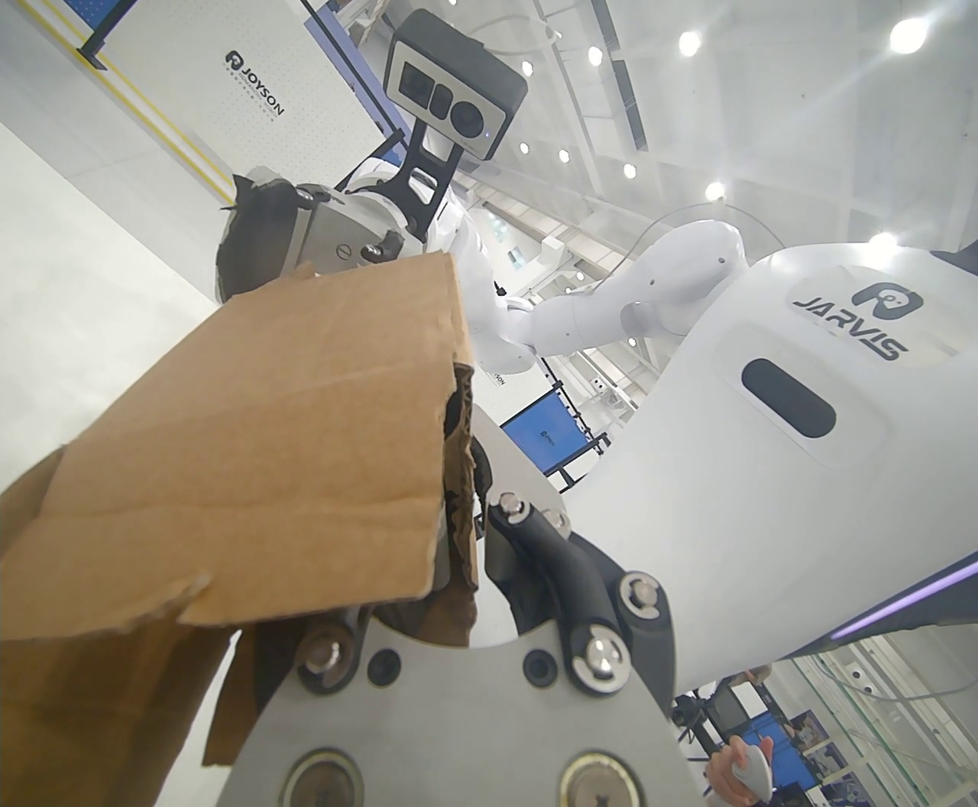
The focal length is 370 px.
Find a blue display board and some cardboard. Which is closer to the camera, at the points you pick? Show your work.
Blue display board: at (545, 429), depth ≈ 408.2 cm
Cardboard: at (229, 497), depth ≈ 6.9 cm
Compare the depths: 6.9 < 408.2
Closer: cardboard
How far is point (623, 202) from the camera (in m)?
5.482
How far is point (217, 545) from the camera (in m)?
0.063
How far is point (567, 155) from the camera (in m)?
5.685
